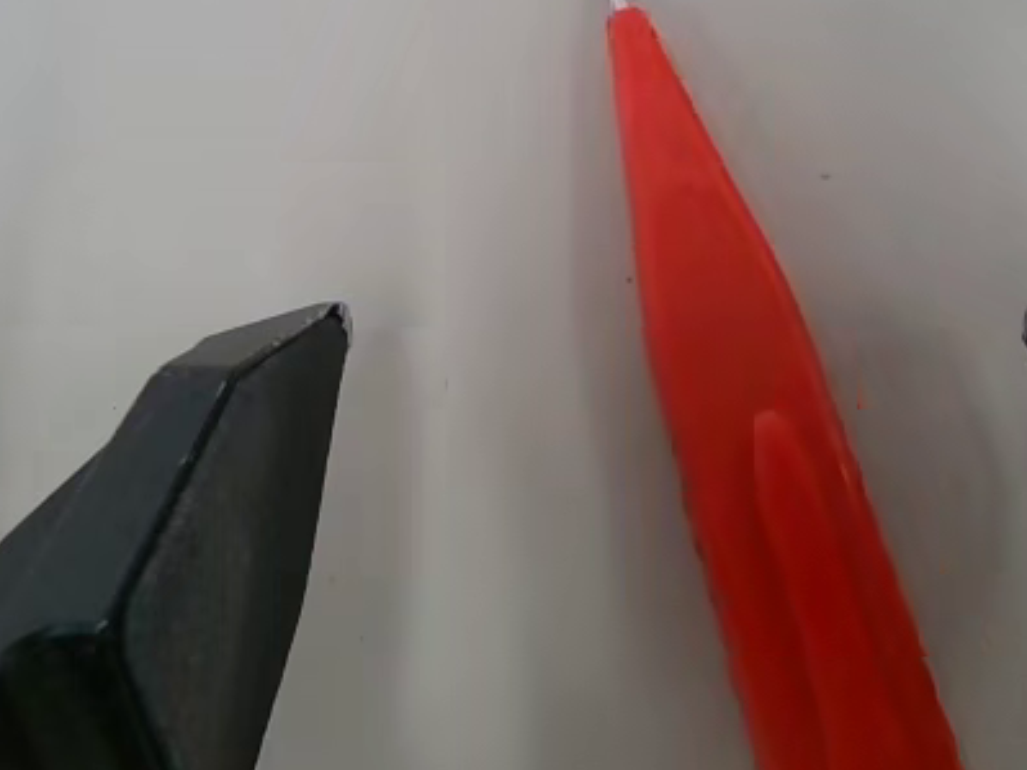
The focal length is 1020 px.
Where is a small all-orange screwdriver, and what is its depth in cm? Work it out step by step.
Pixel: (740, 366)
Endpoints: (673, 453), (833, 396)
Span in the image = sqrt((833 - 673)^2 + (453 - 396)^2) = 170 px
True span: about 1.7 cm
Distance from the camera = focal length * true span / span in the image = 1020 * 1.7 / 170 = 10.2 cm
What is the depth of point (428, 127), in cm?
13.1
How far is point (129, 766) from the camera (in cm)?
6.2
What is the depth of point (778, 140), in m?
0.126
